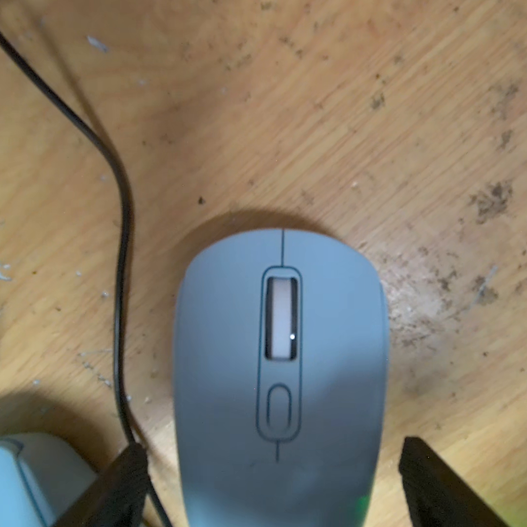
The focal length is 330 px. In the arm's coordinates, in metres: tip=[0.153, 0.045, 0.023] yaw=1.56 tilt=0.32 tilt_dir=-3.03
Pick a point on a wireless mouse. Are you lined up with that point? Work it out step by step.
Wireless mouse: at (278, 377)
Spot straight below the gripper: (283, 461)
Error right in the image ≈ -0.002 m
Error up in the image ≈ 0.028 m
Image right, in the arm's axes = (cos(yaw), sin(yaw)) = (cos(1.56), sin(1.56)) = (0.011, 1.000)
Image up, in the arm's axes = (-sin(yaw), cos(yaw)) = (-1.000, 0.011)
Move = error right * image right + error up * image up = -0.002 * (0.011, 1.000) + 0.028 * (-1.000, 0.011) = (-0.028, -0.002) m
New position = tip + move = (0.153, 0.045) + (-0.028, -0.002) = (0.125, 0.043) m
Distance to move = sqrt((-0.028)^2 + (-0.002)^2) = 0.028 m
Lined up (within 0.02 m)? 0.028 >= 0.02, so no
